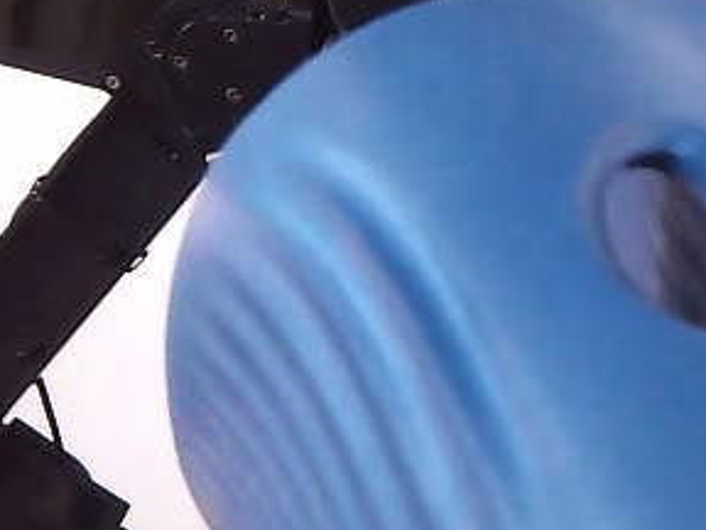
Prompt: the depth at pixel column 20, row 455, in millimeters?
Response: Somewhere near 559 mm.

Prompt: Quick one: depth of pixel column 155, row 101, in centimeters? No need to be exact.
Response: 50 cm, roughly.

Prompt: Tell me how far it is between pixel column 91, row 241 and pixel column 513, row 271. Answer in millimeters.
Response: I get 446 mm.

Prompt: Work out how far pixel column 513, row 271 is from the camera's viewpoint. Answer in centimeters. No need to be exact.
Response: 9 cm.

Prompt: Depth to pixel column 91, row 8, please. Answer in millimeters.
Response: Roughly 3060 mm.

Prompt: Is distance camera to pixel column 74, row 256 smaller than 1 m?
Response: Yes

